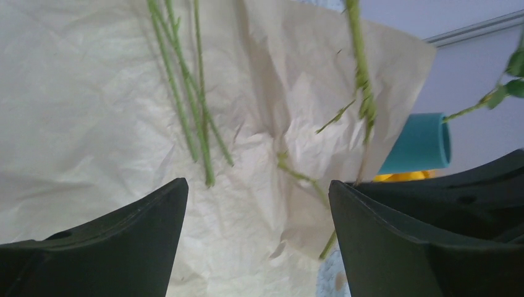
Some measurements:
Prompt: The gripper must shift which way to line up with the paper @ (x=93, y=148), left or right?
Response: left

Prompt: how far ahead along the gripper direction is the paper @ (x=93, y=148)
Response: about 6.7 cm

